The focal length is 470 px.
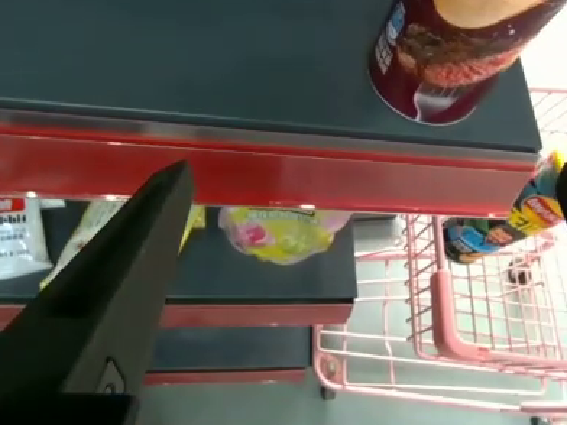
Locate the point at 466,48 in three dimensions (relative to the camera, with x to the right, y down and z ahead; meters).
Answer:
(0.079, -0.071, 0.195)

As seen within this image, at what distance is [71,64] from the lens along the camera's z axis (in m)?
0.23

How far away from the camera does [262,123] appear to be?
231 millimetres

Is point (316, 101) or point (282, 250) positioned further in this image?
point (282, 250)

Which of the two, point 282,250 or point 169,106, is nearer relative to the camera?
point 169,106

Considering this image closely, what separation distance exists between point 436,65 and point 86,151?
6.50 inches

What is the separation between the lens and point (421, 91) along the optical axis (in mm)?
226

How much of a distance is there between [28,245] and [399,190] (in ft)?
1.62

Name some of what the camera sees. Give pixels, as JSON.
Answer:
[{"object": "yellow-lidded can", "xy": [548, 194]}]

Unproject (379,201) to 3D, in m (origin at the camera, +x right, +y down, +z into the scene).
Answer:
(0.054, -0.006, 0.262)

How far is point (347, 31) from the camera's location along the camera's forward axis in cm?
26.4

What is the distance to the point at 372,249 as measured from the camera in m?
1.21

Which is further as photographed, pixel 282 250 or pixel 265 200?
pixel 282 250

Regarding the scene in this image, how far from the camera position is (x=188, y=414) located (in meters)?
1.02

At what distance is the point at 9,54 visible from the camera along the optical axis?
230 mm

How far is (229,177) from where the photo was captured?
24.3cm

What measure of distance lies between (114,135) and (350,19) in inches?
5.69

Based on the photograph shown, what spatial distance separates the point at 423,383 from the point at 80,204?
2.760 feet
